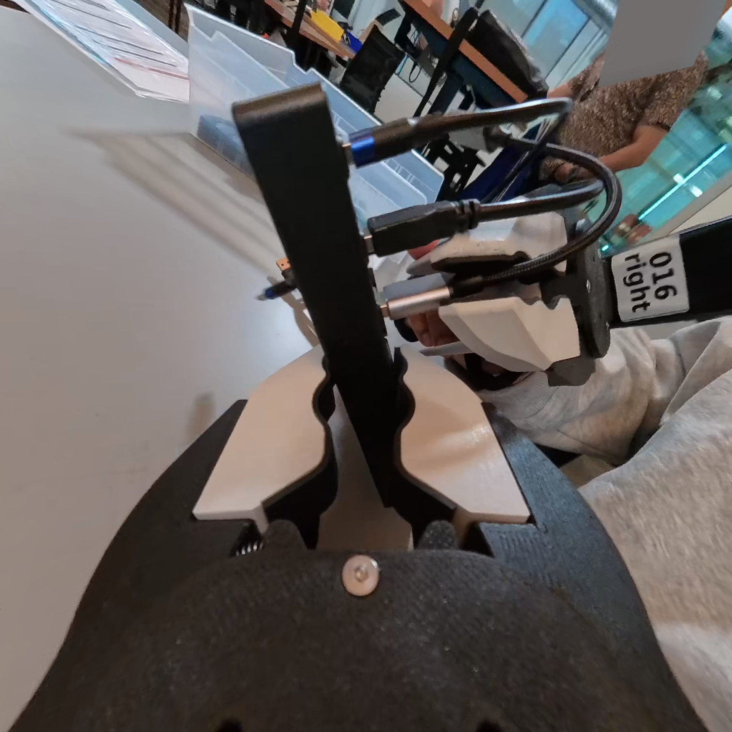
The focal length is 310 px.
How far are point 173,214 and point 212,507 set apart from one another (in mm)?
277

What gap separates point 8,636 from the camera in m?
0.095

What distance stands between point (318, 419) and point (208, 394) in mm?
119

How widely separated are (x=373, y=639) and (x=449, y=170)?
2179mm

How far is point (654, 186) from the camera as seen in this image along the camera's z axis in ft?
13.656

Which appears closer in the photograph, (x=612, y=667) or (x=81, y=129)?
(x=612, y=667)

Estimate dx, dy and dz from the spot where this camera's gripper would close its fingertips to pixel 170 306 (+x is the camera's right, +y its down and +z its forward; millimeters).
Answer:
(-125, -30, 54)

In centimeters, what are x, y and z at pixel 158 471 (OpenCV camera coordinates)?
(-9.6, 4.9, 14.1)

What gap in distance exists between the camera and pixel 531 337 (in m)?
0.104

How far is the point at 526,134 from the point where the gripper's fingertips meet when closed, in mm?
2211

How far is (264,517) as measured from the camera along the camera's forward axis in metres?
0.063

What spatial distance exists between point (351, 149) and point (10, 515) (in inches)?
6.61

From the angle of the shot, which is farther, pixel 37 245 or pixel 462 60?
pixel 462 60

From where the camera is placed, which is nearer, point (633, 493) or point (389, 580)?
point (389, 580)

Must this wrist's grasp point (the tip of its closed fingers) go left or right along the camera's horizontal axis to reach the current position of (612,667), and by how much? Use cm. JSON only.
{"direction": "right", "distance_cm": 3.4}

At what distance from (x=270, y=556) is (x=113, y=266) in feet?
0.735

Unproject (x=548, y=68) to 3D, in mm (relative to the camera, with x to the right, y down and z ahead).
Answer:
(2839, -4637, 4779)

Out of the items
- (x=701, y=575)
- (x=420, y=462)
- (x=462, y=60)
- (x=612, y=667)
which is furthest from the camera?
(x=462, y=60)

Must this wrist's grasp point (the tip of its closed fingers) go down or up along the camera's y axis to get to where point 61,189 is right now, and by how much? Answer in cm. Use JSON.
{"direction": "up", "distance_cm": 11.2}

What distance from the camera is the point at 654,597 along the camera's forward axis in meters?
0.173

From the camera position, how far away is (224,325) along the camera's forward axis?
0.697 ft

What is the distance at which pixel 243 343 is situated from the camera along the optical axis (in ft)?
0.693

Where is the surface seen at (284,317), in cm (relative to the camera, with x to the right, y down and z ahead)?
(-6.6, -3.9, 24.8)

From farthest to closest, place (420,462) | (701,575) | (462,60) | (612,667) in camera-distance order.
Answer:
(462,60) → (701,575) → (420,462) → (612,667)

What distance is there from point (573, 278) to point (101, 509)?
0.232m

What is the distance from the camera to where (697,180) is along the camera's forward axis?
389.7 cm

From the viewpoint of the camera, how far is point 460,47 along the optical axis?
3.950ft
